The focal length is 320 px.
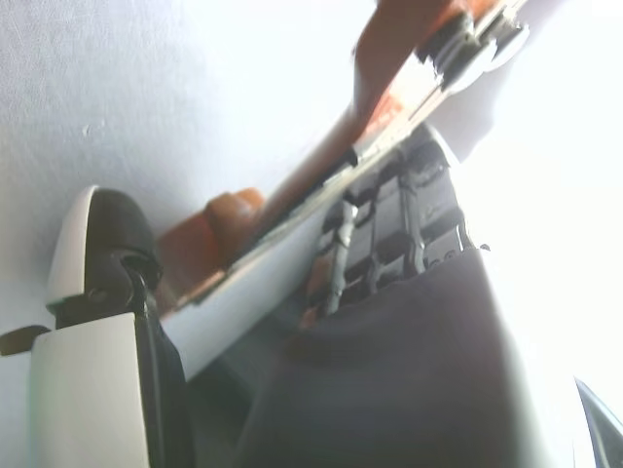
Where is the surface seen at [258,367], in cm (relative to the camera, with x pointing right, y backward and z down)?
(-16.8, -72.1, 26.5)

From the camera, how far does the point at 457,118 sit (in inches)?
15.14

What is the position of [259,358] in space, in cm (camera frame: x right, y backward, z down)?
(-16.8, -73.0, 24.9)

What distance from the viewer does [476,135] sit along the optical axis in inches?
15.08

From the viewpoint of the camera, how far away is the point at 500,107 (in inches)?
13.98

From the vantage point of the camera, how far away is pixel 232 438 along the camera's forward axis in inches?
25.19

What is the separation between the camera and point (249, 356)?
0.723 metres

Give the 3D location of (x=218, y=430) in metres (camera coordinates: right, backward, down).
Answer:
(-0.228, -0.634, 0.360)

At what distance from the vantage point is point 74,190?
6.66 inches

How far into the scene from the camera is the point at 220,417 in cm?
64.5

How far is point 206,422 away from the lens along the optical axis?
63.2 centimetres

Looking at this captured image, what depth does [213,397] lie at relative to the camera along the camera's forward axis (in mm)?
657
